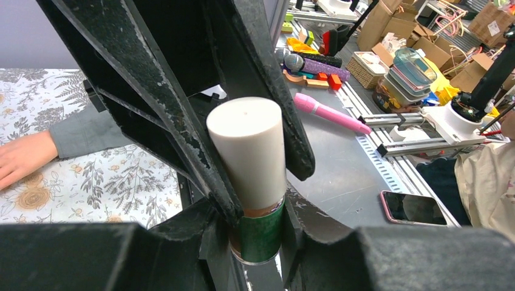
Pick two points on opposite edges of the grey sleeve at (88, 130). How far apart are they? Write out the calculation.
Physical size ≈ 8.3 cm
Edges: (82, 111), (95, 151)
Size in the image = sqrt((95 - 82)^2 + (151 - 111)^2) = 42 px
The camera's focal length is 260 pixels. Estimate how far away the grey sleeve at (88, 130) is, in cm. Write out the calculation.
Depth = focal length * physical size / size in the image = 260 * 8.3 / 42 = 51.4 cm
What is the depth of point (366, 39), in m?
2.951
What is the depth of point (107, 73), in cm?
10.5
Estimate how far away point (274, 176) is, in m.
0.085
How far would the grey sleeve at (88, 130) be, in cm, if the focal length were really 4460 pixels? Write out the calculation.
Depth = focal length * physical size / size in the image = 4460 * 8.3 / 42 = 881.4 cm
